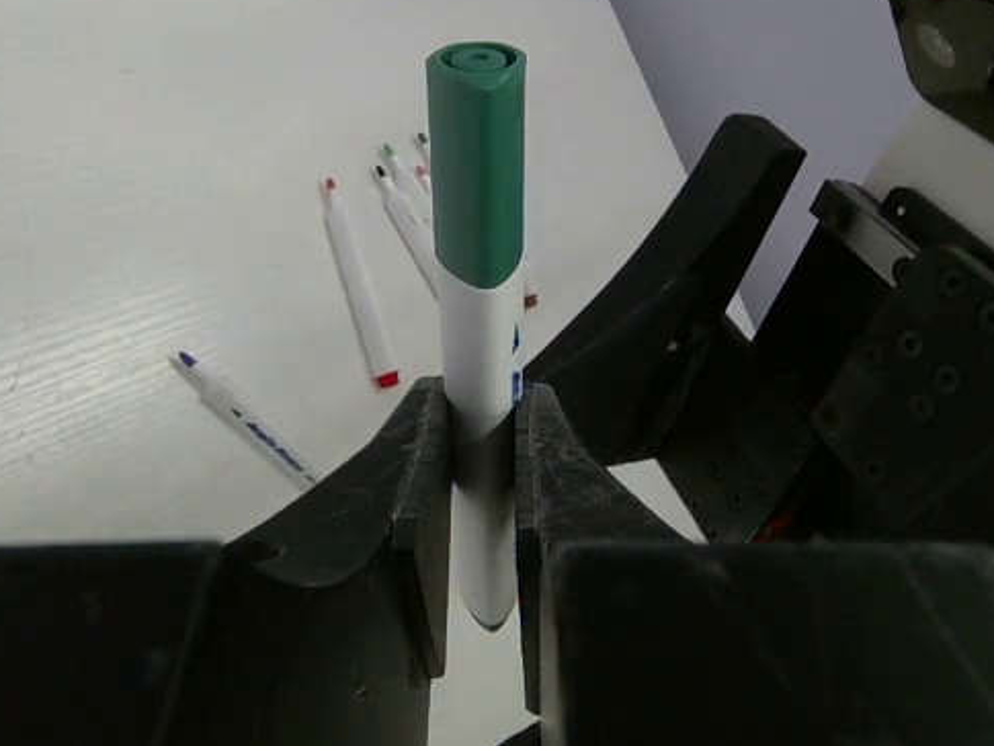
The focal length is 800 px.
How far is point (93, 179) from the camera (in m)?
0.33
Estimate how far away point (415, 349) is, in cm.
42.5
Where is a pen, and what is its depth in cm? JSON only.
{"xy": [214, 390], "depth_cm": 33.8}
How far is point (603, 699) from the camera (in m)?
0.03
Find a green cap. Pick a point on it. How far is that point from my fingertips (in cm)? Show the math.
Where the fingertips would meet: at (486, 396), depth: about 14.9 cm
Green cap: at (474, 80), depth: about 9.8 cm
Ahead = object depth - fingertip depth = 9.8 - 14.9 = -5.1 cm
Right of the fingertips: about 0.1 cm
Down from the fingertips: about -4.4 cm
Distance = sqrt(ahead^2 + right^2 + down^2) = sqrt((-5.1)^2 + 0.1^2 + (-4.4)^2) = 6.7 cm
